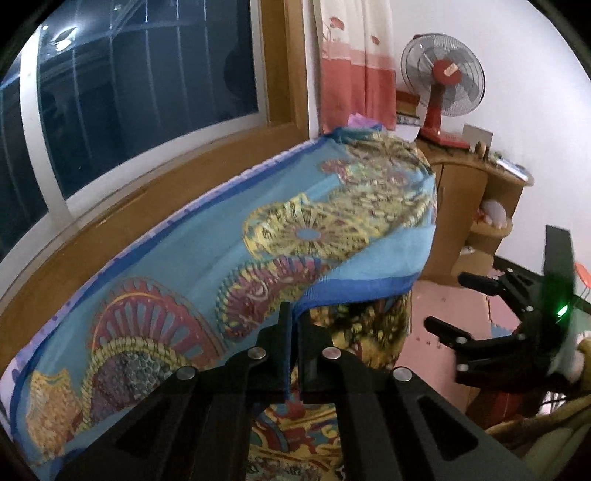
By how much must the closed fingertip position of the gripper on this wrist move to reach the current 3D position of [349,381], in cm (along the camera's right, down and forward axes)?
(1.8, 0.6, -6.9)

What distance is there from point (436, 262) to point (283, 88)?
114.3 centimetres

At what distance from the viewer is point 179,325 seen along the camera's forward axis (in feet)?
0.74

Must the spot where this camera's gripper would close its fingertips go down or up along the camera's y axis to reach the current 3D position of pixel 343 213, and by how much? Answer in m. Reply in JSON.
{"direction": "up", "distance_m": 0.097}

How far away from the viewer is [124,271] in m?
0.28

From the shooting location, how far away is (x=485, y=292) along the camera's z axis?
0.581ft

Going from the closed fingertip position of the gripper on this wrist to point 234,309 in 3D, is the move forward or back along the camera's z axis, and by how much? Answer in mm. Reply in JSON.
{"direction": "forward", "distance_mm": 109}

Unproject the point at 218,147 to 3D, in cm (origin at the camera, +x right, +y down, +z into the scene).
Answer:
(-17.6, -24.3, 47.6)

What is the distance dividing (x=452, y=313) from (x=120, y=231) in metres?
1.49

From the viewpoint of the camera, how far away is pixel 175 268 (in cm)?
29.0

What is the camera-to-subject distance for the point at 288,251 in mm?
308

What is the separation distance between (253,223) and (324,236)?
0.11 m

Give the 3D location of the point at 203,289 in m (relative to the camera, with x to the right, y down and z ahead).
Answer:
(-0.112, 0.048, 0.263)

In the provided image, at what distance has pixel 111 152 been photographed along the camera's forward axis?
1.099 feet

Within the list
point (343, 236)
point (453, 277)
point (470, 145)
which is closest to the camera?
point (343, 236)

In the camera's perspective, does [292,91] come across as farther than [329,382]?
Yes

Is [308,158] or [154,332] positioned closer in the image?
[154,332]

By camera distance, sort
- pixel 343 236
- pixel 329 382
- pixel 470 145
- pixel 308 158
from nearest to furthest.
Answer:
pixel 329 382 → pixel 343 236 → pixel 308 158 → pixel 470 145

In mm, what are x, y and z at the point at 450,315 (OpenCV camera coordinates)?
(904, 371, 1042)

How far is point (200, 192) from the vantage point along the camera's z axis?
0.46 metres

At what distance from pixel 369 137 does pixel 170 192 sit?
61.0cm

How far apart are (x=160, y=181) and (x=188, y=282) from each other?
23.6 cm

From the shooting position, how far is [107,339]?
20.0 centimetres

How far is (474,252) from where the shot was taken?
114.7 cm

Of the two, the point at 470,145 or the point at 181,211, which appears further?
the point at 470,145

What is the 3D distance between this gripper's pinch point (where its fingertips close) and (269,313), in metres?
0.11

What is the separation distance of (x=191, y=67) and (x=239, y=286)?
563 millimetres
